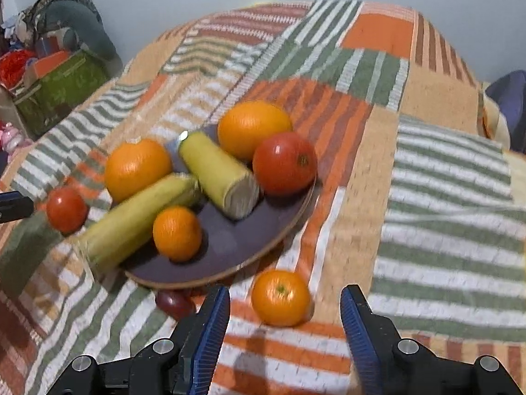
depth of the small dark red fruit @ [174, 304]:
7 inches
3D dist the small dark red fruit @ [174, 304] to the small loose orange mandarin @ [281, 297]:
3 inches
